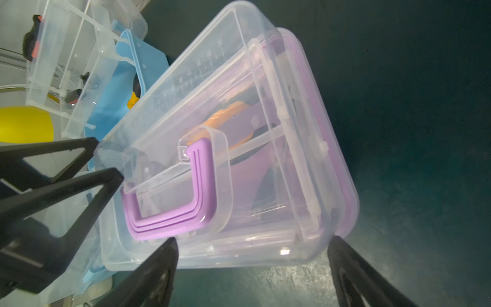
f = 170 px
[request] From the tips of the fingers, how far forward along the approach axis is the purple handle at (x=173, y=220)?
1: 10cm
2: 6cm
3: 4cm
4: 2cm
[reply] 3
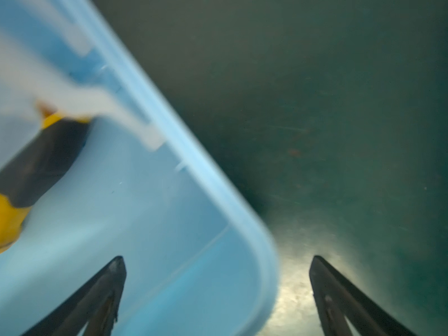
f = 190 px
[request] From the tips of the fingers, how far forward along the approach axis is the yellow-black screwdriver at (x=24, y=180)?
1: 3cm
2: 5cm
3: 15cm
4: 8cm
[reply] 1
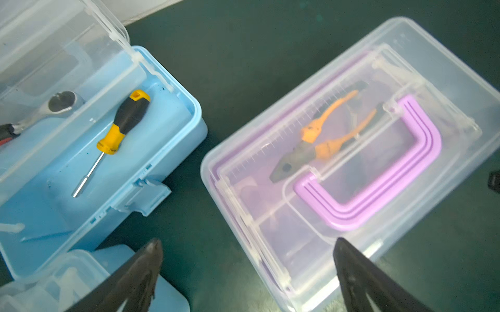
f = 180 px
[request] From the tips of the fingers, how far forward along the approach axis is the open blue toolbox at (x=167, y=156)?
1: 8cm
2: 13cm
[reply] 2
